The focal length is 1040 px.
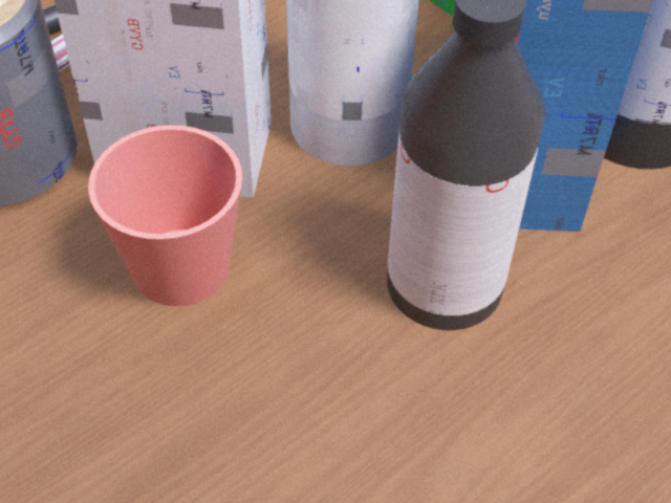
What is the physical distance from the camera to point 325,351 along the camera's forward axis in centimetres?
57.3

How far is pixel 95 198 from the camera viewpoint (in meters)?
0.539

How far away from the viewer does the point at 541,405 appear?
0.553 meters

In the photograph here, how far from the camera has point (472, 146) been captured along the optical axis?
469 mm

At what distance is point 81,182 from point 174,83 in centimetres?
11.2

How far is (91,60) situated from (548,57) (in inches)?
9.57

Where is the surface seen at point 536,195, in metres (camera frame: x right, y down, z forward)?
(0.116, -0.032, 0.602)

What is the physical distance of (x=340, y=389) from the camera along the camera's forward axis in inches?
21.97

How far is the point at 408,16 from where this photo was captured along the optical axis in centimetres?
58.4

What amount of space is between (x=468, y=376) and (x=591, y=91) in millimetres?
164

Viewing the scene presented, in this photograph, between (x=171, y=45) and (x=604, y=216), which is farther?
(x=604, y=216)

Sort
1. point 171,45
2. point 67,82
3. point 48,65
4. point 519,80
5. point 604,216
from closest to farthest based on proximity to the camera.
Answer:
point 519,80
point 171,45
point 48,65
point 604,216
point 67,82

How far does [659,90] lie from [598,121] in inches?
3.07

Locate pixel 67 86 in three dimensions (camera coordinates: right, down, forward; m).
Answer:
(-0.178, -0.110, 0.699)

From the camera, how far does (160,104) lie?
1.923 ft

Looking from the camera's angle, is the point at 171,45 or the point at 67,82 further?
the point at 67,82

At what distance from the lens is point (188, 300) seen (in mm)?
585
